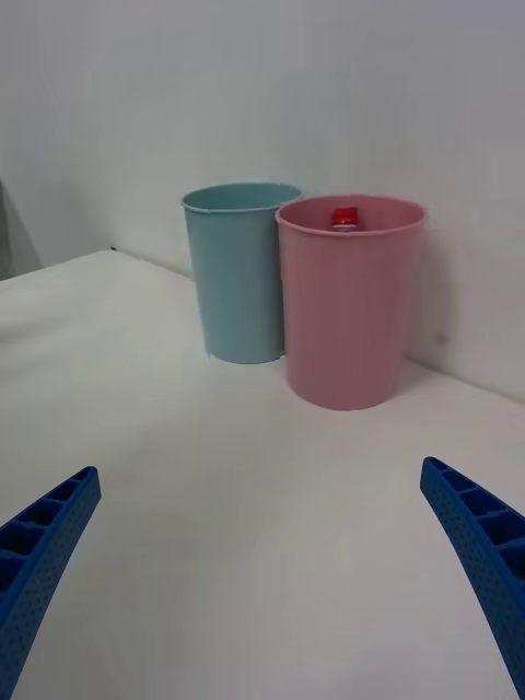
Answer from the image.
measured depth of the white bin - Not in this picture.
light blue bin pixel - [240, 275]
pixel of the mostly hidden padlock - Not found.
distance from the spot at [322, 415] to the pink bin at [348, 307] - 14.4 centimeters.
